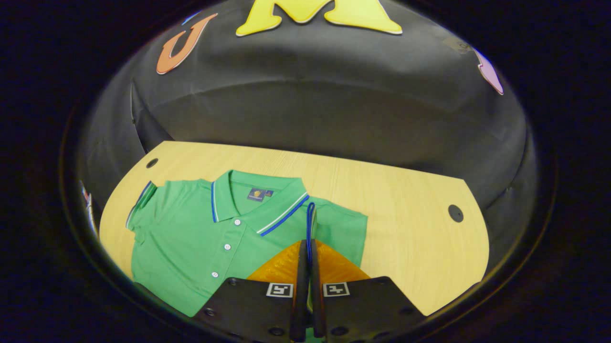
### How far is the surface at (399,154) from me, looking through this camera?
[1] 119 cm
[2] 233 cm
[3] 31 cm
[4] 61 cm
3

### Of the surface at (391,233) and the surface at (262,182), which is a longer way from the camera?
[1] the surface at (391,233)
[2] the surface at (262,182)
2

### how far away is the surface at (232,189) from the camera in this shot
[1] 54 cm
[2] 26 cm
2

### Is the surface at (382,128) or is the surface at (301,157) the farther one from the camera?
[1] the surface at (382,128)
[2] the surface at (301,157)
2

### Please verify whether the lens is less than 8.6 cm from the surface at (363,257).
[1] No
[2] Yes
1

